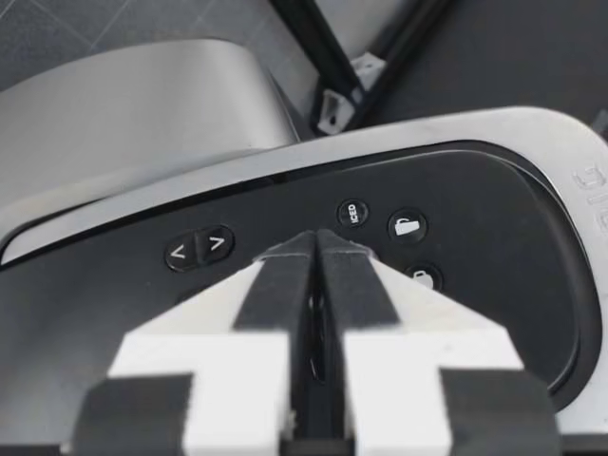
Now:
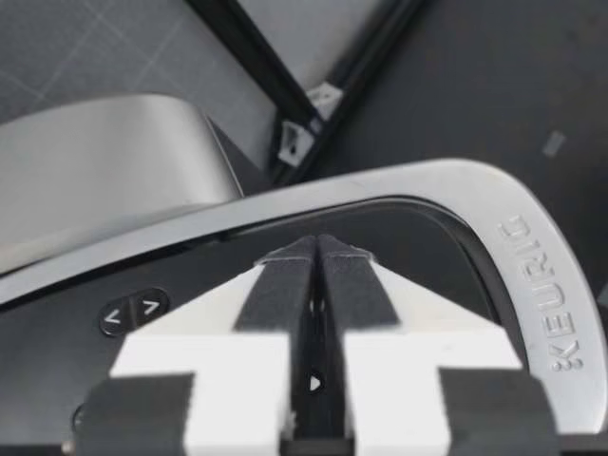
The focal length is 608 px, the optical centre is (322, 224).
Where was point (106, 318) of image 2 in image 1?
[172, 253]
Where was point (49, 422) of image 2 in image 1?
[109, 354]
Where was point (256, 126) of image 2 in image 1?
[297, 93]
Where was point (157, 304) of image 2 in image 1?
[223, 240]
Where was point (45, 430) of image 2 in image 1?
[104, 362]
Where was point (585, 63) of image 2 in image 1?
out of view
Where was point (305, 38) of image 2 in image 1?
[352, 4]
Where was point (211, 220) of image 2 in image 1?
[275, 161]
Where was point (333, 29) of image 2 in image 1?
out of view
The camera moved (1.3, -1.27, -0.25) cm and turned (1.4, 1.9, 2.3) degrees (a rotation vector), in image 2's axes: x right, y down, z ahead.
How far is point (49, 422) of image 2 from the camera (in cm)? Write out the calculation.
In image 1: (109, 354)
Lens distortion: small
With the camera's turn undone = (109, 354) rotated by (-1.4, -1.9, -2.3) degrees = (91, 380)
Parallax in x = 91 − 49 = 42 px
Pixels from centre = 91 − 322 = -231 px
Depth = (focal length × move right − pixels from centre × move ahead) ÷ parallax = (608 × 1.3 − (-231) × (-0.25)) ÷ 42 = (790.4 − 57.75) ÷ 42 = 732.65 ÷ 42 = 17.4 cm
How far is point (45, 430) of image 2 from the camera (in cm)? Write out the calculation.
In image 1: (104, 362)
Lens distortion: small
With the camera's turn undone = (104, 362) rotated by (-1.4, -1.9, -2.3) degrees = (86, 389)
Parallax in x = 86 − 45 = 41 px
Pixels from centre = 86 − 322 = -236 px
Depth = (focal length × move right − pixels from centre × move ahead) ÷ parallax = (608 × 1.3 − (-236) × (-0.25)) ÷ 41 = (790.4 − 59) ÷ 41 = 731.4 ÷ 41 = 17.8 cm
